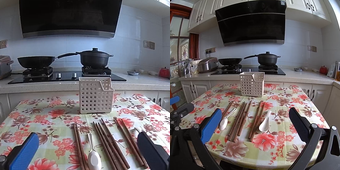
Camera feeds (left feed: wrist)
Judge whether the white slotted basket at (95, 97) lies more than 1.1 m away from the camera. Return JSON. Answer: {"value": false}
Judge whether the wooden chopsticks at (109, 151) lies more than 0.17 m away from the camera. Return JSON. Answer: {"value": true}
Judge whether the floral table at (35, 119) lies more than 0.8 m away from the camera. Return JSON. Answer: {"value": false}
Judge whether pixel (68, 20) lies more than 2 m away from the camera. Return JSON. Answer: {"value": false}
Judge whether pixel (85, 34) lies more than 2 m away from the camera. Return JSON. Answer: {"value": false}
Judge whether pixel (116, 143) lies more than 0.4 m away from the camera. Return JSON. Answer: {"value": false}
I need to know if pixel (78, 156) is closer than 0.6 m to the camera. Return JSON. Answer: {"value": true}
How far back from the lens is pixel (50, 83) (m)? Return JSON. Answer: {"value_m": 0.660}
